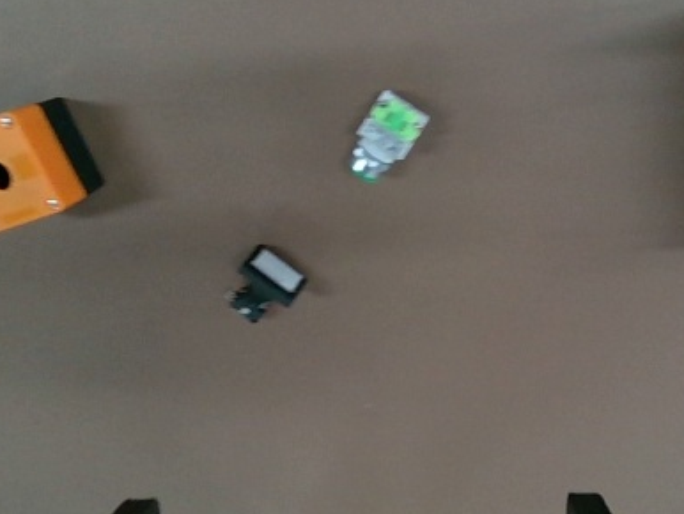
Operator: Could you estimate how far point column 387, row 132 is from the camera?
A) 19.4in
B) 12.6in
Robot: A
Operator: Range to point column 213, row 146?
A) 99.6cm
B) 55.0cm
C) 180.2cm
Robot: B
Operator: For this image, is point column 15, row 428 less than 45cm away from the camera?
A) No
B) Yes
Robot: A
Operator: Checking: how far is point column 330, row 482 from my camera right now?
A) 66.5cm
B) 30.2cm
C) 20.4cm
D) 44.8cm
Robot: A
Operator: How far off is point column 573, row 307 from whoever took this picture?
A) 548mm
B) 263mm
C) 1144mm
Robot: A
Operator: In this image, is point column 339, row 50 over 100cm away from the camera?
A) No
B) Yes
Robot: A
